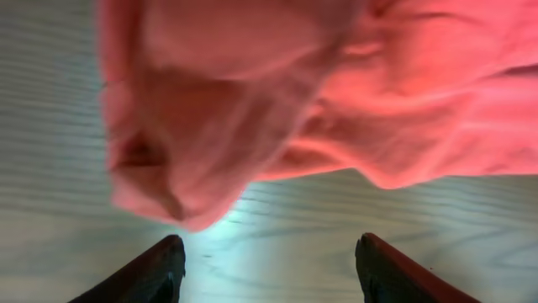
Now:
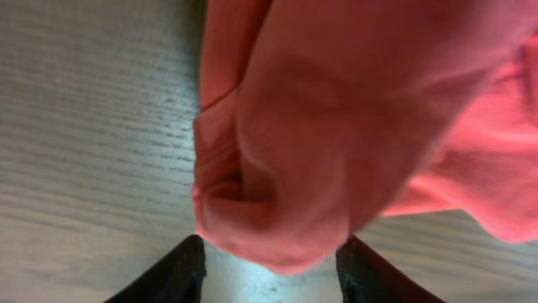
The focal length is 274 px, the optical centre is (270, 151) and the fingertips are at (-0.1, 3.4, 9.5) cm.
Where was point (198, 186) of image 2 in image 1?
[112, 159]
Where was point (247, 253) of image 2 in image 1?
[156, 212]
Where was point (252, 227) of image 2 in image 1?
[157, 186]
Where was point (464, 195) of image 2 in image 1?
[349, 154]
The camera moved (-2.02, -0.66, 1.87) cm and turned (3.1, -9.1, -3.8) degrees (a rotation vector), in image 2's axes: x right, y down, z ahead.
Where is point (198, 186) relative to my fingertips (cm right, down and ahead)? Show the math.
In image 1: (112, 159)
Lens distortion: small
Corrected for the turn = (112, 159) rotated by (-3.1, 9.1, 3.8) degrees = (165, 164)
Disparity in x = 165 - 198 = -33 px
Pixels from centre = 165 - 270 = -105 px
Depth = (focal length × move right - pixels from centre × move ahead) / disparity = (274 × (-2.02) - (-105) × 1.87) / (-33) = (-553.48 - (-196.35)) / (-33) = -357.13 / (-33) = 10.8 cm
Right of the camera = (x - centre x) × depth / focal length = (198 - 270) × 10.8 / 274 = -2.8 cm
Down from the camera = (y - centre y) × depth / focal length = (186 - 151) × 10.8 / 274 = 1.4 cm
Offset = (right, down, depth) - fingertips = (-2.8, 1.4, 10.8) - (-0.1, 3.4, 9.5) = (-2.7, -2.0, 1.3) cm
Between the fingers? no
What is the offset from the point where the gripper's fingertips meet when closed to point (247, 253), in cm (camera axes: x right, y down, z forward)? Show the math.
In image 1: (156, 212)
Lens distortion: small
Corrected for the turn = (156, 212) rotated by (-3.1, 9.1, 3.8) degrees = (199, 218)
Disparity in x = 199 - 247 = -48 px
Pixels from centre = 199 - 270 = -71 px
Depth = (focal length × move right - pixels from centre × move ahead) / disparity = (274 × (-2.02) - (-71) × 1.87) / (-48) = (-553.48 - (-132.77)) / (-48) = -420.71 / (-48) = 8.8 cm
Right of the camera = (x - centre x) × depth / focal length = (247 - 270) × 8.8 / 274 = -0.7 cm
Down from the camera = (y - centre y) × depth / focal length = (253 - 151) × 8.8 / 274 = 3.3 cm
Offset = (right, down, depth) - fingertips = (-0.7, 3.3, 8.8) - (-0.1, 3.4, 9.5) = (-0.6, -0.1, -0.7) cm
Between the fingers? yes
